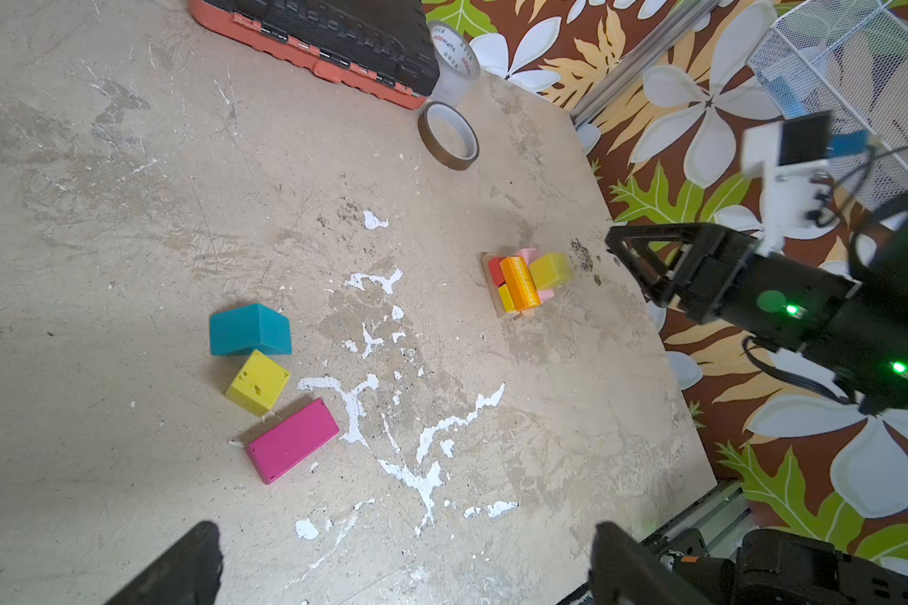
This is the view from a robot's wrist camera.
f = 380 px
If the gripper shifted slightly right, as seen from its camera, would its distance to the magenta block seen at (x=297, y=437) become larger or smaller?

Larger

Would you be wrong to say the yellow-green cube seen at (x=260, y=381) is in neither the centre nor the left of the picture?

Yes

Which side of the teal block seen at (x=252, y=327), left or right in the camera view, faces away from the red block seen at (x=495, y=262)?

Left

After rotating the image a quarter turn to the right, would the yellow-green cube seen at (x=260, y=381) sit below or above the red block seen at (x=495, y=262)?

Above

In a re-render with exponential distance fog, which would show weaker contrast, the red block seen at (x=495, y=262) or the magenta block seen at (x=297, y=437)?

The red block

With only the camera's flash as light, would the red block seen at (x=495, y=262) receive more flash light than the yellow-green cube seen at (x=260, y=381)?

No

